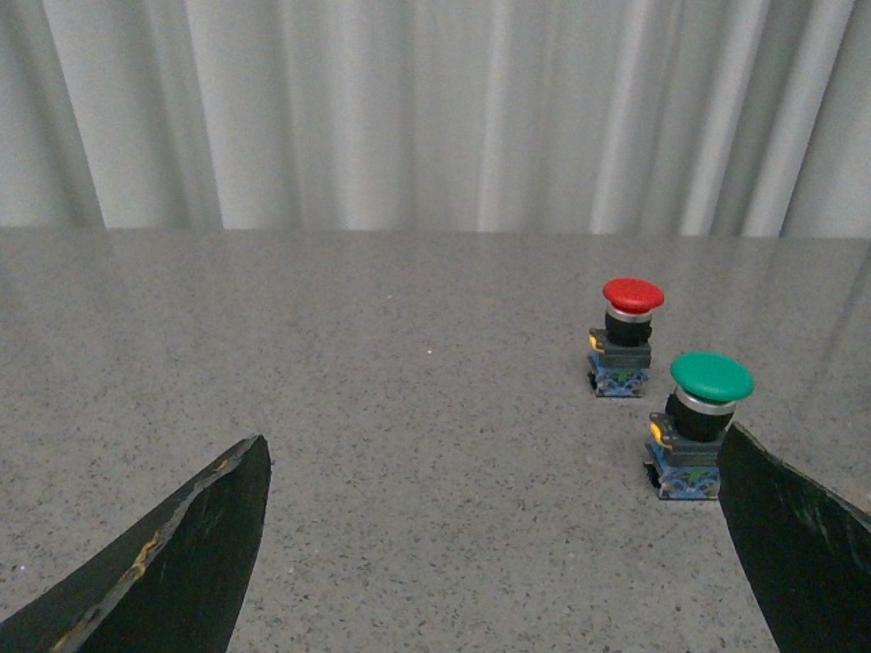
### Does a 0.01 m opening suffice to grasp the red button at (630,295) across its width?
nope

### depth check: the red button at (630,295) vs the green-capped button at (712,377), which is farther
red button

